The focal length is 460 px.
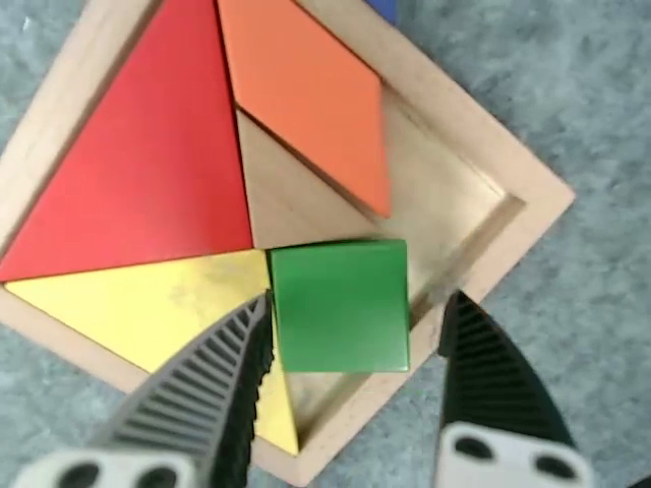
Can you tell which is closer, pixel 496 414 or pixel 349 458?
pixel 496 414

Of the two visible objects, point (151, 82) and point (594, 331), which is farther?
point (594, 331)

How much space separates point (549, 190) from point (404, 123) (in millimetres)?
40

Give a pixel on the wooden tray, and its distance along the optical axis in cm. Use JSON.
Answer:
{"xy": [514, 198], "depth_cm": 11.9}

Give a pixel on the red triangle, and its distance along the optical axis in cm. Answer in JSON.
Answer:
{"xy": [142, 172], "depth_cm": 10.7}

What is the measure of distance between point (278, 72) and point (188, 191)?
0.112 feet

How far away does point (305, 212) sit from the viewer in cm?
11.2

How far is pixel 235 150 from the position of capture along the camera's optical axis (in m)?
0.105

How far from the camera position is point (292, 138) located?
4.10 inches

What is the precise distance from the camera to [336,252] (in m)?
0.110

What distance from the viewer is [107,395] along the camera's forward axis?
144 millimetres

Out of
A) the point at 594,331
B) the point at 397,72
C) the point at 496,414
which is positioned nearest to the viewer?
the point at 496,414

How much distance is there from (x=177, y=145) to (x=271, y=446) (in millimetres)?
94

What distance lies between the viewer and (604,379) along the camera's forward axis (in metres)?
0.143

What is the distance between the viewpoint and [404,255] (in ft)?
0.360

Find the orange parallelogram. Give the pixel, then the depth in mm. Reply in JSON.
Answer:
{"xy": [305, 103], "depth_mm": 101}

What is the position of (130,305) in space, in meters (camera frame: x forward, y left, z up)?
(0.124, 0.049, -0.017)

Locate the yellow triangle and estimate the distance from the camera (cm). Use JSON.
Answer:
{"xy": [153, 305], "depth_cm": 12.4}

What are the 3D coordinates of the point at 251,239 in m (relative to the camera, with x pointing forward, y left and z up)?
(0.113, 0.015, 0.000)

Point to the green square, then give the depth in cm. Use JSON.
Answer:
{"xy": [341, 305], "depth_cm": 11.5}

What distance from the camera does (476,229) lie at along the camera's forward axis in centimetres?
12.3

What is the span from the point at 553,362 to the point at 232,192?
0.108m
